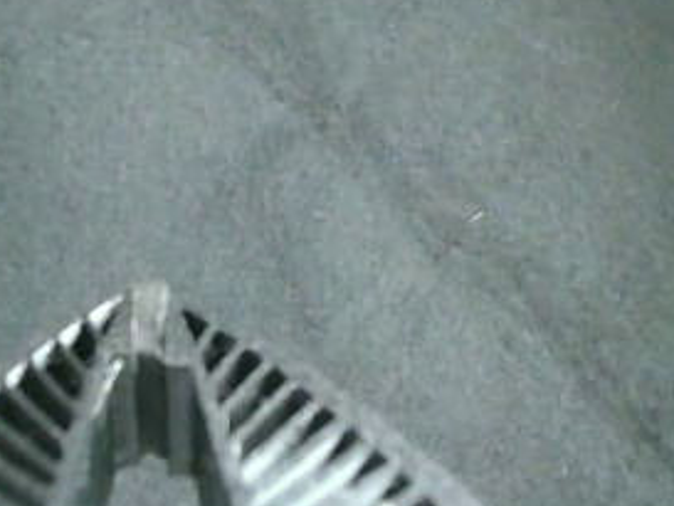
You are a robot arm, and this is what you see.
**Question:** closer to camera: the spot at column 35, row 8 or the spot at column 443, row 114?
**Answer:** I'd say the spot at column 35, row 8.

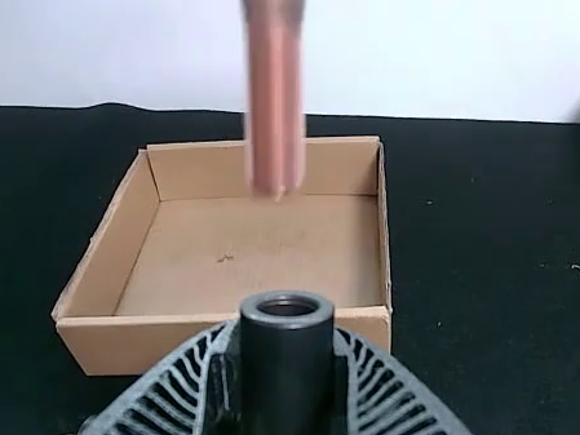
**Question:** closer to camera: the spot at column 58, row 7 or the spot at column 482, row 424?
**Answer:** I'd say the spot at column 482, row 424.

